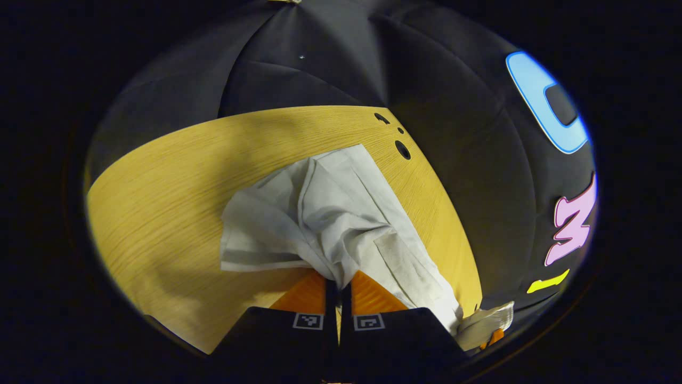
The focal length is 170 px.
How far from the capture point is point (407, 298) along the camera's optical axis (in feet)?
0.54

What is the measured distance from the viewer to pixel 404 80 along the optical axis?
0.33 meters

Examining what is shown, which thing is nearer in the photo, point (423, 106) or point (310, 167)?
point (310, 167)

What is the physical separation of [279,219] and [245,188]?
38mm

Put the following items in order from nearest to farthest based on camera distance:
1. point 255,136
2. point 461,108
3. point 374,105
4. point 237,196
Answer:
point 237,196, point 255,136, point 461,108, point 374,105

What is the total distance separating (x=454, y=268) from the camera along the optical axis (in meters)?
0.30

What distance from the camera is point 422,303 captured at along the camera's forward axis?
17.2 centimetres

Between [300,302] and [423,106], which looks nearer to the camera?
[300,302]

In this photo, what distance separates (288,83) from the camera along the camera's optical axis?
0.35 metres

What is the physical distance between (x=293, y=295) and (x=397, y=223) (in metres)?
0.17

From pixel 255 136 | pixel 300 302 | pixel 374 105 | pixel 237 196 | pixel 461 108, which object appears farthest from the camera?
pixel 374 105

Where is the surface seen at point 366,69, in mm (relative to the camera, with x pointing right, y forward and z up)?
(69, 339, 387)

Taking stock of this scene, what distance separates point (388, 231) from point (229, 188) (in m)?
0.17

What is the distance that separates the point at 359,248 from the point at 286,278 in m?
0.07

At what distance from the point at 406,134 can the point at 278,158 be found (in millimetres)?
409

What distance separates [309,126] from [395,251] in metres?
0.20

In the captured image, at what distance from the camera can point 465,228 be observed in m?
0.43

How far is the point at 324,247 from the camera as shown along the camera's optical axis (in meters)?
0.13

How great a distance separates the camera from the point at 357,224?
16.1cm

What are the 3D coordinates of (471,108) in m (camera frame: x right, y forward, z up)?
(0.292, 0.247, 0.222)

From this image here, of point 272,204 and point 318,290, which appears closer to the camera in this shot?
point 318,290

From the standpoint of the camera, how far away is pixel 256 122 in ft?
0.48

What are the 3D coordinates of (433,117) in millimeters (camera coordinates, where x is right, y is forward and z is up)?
(238, 349, 226)
